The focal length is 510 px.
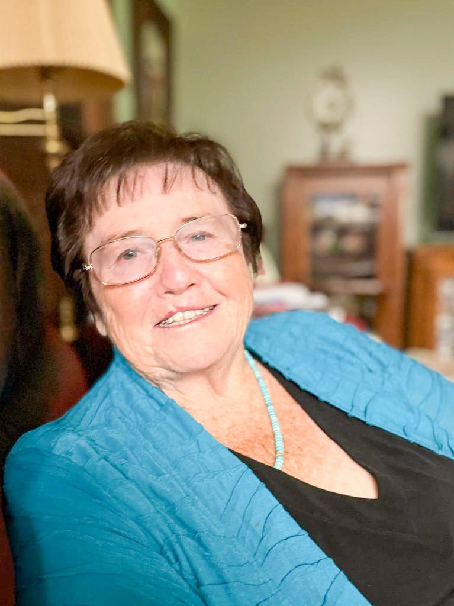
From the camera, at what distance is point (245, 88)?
3.96 meters

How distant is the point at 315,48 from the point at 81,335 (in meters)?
3.62

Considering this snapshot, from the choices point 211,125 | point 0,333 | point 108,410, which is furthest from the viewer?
point 211,125

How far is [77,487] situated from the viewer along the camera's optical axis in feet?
2.20

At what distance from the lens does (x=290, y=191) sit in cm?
346

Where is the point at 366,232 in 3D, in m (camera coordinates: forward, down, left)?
(3.50, -0.48, -0.95)

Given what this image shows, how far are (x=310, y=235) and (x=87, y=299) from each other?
2.82 m

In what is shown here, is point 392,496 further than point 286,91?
No

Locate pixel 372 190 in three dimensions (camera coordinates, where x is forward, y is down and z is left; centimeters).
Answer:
(340, -75, -97)

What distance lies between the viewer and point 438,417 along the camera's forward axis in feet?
3.32

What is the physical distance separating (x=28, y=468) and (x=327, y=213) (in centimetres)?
309

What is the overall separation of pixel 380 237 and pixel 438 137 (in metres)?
1.01

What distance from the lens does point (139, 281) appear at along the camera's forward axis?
82 centimetres

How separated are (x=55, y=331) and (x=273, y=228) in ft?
11.1

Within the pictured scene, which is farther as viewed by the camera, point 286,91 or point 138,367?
point 286,91

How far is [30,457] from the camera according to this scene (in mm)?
684

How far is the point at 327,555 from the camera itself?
0.73 meters

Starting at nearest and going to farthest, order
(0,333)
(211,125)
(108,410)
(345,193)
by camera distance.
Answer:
(0,333) → (108,410) → (345,193) → (211,125)

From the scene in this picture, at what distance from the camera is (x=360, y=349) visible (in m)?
1.08

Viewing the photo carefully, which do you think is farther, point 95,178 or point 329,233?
point 329,233

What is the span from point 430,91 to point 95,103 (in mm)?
2636

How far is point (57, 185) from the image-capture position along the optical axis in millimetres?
832

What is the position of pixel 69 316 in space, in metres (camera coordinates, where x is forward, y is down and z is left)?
(1.00, 0.03, 0.31)
